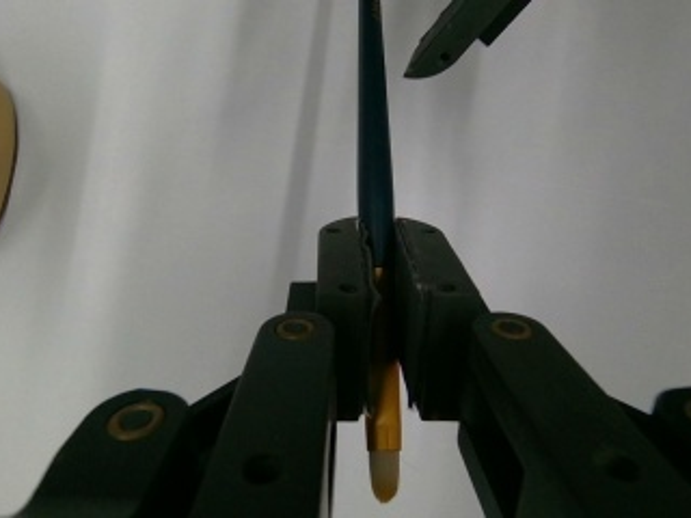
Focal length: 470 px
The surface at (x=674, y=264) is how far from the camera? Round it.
The surface at (x=674, y=264) sits about 7 in away.
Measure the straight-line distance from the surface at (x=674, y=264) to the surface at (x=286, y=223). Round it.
The distance is about 6 in.
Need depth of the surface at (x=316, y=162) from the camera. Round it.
It's about 8 in away.
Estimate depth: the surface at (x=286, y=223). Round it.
It's about 8 in away.
